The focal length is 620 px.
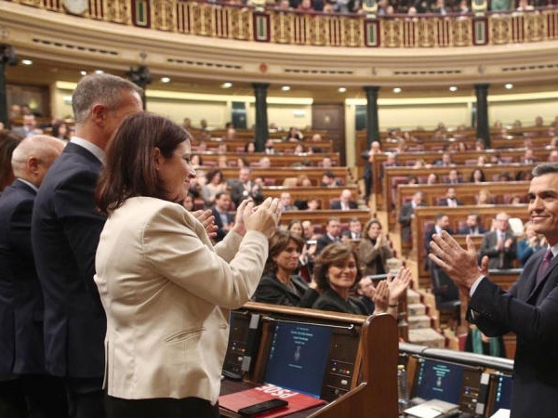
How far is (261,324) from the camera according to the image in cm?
197

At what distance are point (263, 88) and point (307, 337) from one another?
10.6m

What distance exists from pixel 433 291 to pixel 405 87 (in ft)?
25.4

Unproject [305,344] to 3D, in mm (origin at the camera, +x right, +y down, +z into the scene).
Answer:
(77, 390, 1794)

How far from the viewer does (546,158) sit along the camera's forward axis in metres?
10.1

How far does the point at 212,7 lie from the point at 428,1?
4.55 m

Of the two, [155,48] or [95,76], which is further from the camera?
[155,48]

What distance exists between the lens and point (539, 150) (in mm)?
10314

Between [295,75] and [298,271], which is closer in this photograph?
[298,271]

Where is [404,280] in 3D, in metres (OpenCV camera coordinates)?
(0.45, 0.26, 2.22)

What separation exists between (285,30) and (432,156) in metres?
3.86

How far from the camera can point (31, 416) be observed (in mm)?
1715

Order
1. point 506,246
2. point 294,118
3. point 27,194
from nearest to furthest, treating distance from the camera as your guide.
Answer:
point 27,194, point 506,246, point 294,118

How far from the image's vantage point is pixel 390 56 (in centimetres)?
1217

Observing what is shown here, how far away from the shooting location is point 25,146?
1.86 metres

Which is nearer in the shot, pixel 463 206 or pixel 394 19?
pixel 463 206

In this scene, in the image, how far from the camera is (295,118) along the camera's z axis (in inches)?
582

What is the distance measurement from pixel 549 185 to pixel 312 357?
794 millimetres

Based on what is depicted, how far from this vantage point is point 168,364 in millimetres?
1143

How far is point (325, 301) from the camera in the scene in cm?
258

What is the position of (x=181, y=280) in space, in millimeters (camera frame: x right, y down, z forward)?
(-177, 130, 1150)

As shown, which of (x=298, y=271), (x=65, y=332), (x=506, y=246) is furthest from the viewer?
(x=506, y=246)

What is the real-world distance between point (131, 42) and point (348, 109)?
5774 mm
